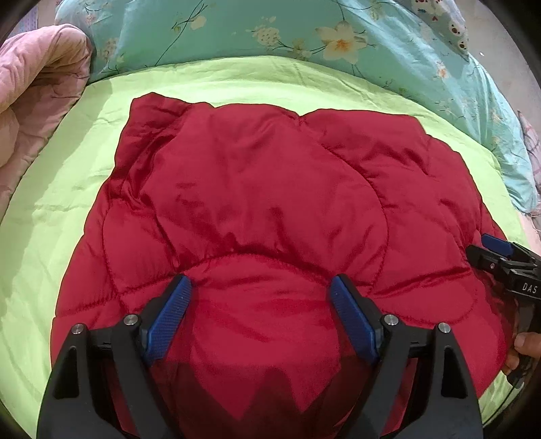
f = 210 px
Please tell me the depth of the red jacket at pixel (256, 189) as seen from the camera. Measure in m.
0.119 m
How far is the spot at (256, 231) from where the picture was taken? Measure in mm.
114 mm
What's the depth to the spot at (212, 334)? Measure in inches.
3.7 in
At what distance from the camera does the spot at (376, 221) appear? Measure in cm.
11.4 cm
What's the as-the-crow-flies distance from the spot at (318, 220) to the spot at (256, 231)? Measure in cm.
3.5 cm
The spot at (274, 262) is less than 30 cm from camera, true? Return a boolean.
true
